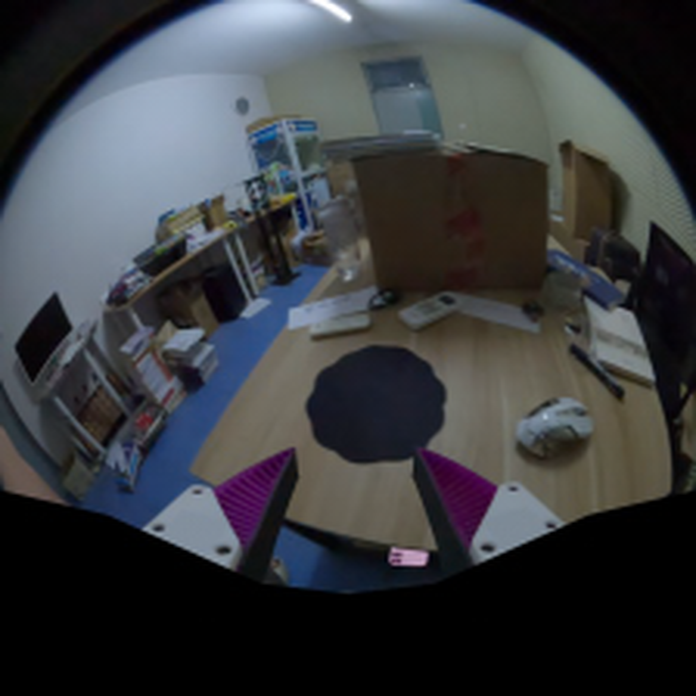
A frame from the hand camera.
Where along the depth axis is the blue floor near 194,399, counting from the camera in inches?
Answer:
58.6 inches.
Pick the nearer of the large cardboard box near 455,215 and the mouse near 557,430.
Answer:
The mouse.
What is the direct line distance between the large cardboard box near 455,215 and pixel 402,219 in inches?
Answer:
4.3 inches.
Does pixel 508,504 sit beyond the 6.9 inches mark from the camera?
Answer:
No.
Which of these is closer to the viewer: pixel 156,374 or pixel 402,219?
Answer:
Pixel 402,219.
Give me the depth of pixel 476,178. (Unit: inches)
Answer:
15.9 inches.
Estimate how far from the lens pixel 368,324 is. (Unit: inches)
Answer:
20.4 inches.
